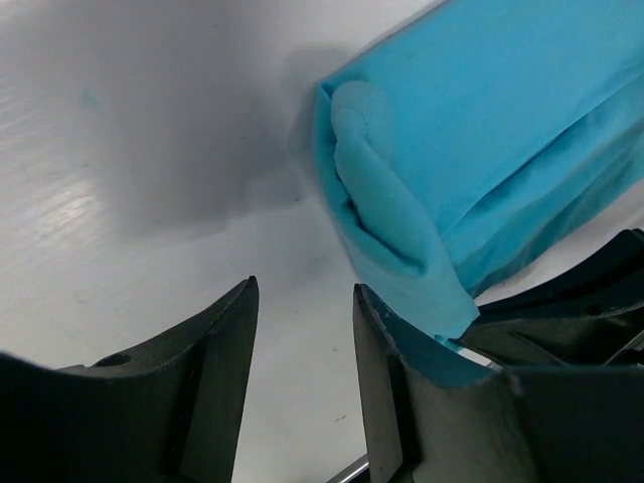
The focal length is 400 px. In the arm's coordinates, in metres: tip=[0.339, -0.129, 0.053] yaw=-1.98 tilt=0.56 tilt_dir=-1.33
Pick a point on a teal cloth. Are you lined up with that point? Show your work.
Teal cloth: pixel (481, 133)
Where the gripper would land: (265, 235)
Gap right in the image: about 0.117 m
Gap up in the image: about 0.036 m
Image right, in the arm's axes = (cos(yaw), sin(yaw)) = (cos(-1.98), sin(-1.98)) = (-0.398, -0.917)
Image up, in the arm's axes = (-sin(yaw), cos(yaw)) = (0.917, -0.398)
Move = gap right * image right + gap up * image up = 0.117 * (-0.398, -0.917) + 0.036 * (0.917, -0.398) = (-0.014, -0.122) m
New position = tip + move = (0.339, -0.129) + (-0.014, -0.122) = (0.325, -0.251) m
Distance to move = sqrt((-0.014)^2 + (-0.122)^2) = 0.123 m
Lined up (within 0.02 m)? 0.123 >= 0.02, so no
